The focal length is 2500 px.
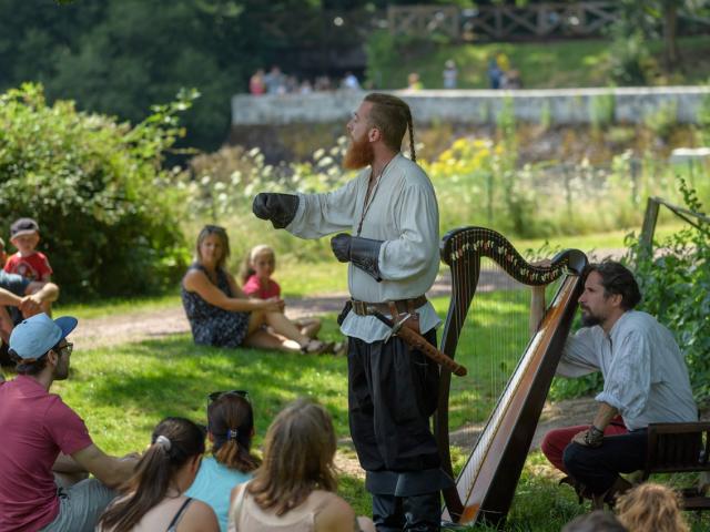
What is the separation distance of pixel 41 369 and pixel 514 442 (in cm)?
194

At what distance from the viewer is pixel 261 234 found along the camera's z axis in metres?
30.4

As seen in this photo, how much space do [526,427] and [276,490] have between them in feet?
9.14

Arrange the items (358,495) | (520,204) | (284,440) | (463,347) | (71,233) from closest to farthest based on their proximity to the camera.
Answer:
(284,440)
(358,495)
(463,347)
(71,233)
(520,204)

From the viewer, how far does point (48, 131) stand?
24.8m

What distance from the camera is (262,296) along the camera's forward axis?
18379 mm

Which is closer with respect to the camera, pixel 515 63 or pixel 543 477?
pixel 543 477

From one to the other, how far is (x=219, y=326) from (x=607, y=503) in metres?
8.80

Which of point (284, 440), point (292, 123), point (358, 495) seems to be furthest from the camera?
point (292, 123)

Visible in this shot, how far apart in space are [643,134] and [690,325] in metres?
48.2

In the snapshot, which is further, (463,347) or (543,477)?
(463,347)

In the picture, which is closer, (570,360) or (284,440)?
(284,440)

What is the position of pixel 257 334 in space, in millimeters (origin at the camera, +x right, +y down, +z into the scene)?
(-707, 497, 18227)

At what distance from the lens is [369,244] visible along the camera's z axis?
891cm

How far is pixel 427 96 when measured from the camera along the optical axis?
223 ft

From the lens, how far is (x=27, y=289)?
1641cm

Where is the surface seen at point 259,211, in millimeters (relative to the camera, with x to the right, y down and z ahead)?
(-361, -207, 9431)

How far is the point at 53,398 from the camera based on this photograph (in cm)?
868

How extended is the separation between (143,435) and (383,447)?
4806 millimetres

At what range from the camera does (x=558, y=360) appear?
32.0 ft

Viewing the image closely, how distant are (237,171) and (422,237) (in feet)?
82.2

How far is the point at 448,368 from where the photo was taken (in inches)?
355

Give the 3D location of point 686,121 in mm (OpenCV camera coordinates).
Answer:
(7920, -3463, 59893)
